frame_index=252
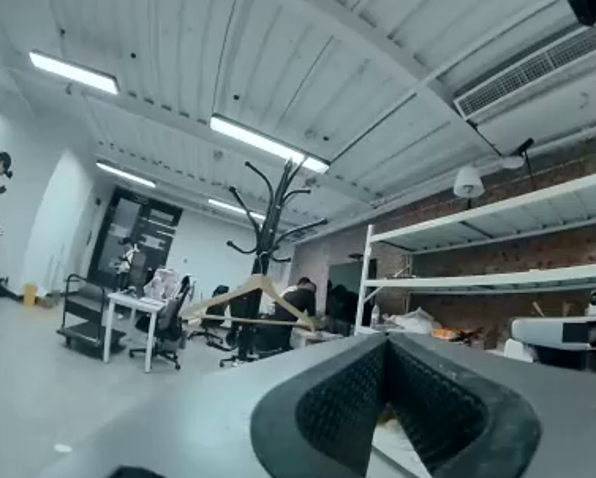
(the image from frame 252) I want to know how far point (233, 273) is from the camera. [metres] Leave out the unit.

5.94

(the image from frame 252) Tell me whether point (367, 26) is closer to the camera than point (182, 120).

Yes

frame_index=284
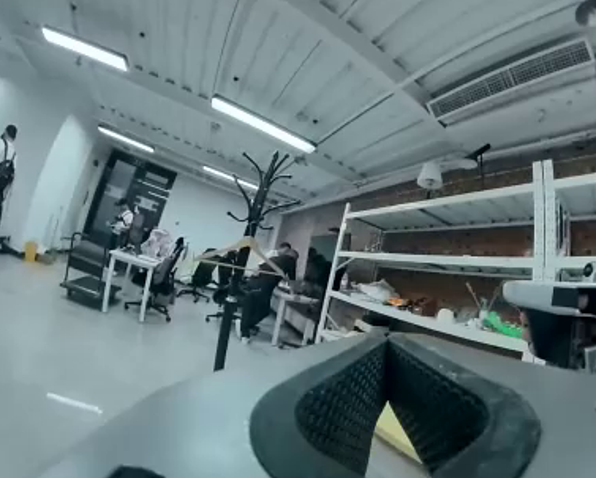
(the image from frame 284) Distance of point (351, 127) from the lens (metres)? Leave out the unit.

2.62

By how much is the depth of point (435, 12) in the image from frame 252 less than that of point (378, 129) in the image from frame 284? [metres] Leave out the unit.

1.54

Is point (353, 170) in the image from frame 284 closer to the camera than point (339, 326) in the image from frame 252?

No

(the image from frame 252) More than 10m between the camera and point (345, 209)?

No

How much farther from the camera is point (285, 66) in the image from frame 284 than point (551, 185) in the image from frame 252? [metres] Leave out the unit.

0.94

